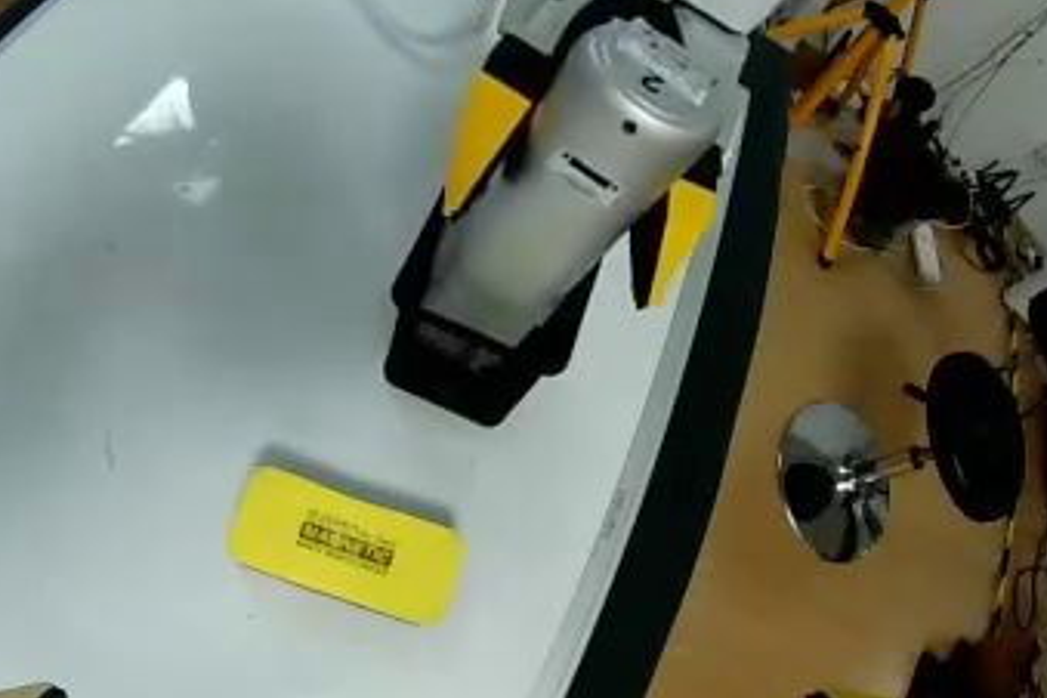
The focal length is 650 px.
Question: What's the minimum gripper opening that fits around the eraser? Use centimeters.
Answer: 5.0

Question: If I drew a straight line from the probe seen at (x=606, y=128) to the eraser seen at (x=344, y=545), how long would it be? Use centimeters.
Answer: 21.7

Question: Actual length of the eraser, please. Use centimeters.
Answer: 11.1

